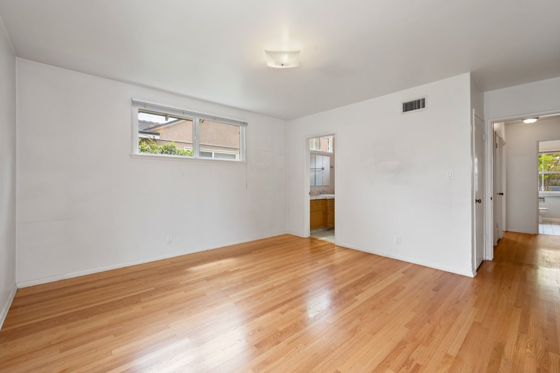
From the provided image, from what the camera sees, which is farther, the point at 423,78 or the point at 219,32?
the point at 423,78

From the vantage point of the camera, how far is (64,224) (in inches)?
120

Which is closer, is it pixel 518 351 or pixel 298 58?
pixel 518 351

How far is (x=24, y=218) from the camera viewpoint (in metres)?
2.82

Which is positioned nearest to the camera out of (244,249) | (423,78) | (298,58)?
(298,58)

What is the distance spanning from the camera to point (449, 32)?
2.28 metres

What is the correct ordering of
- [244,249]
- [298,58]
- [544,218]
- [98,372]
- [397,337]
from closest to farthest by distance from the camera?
[98,372], [397,337], [298,58], [244,249], [544,218]

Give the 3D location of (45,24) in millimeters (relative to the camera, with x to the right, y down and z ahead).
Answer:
(-2098, -1449, 2170)

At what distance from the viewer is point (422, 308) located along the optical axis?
2.43m

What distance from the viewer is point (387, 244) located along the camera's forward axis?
402cm

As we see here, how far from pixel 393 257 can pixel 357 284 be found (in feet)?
4.19

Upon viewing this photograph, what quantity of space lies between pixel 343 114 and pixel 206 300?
378 centimetres

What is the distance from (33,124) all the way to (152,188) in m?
1.50

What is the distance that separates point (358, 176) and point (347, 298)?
2.33 meters

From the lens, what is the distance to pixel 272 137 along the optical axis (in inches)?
213

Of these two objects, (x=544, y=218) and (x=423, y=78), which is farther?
(x=544, y=218)

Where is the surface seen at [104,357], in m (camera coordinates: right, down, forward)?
(-1.24, 1.21, 1.75)

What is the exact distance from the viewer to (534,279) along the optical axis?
309cm

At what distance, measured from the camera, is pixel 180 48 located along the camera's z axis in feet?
8.37

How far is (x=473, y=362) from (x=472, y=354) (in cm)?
9

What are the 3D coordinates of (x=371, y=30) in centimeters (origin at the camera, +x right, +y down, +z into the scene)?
(84, -143, 225)

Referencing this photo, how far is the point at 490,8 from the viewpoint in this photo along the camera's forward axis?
1.96m

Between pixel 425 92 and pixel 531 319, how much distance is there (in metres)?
2.86
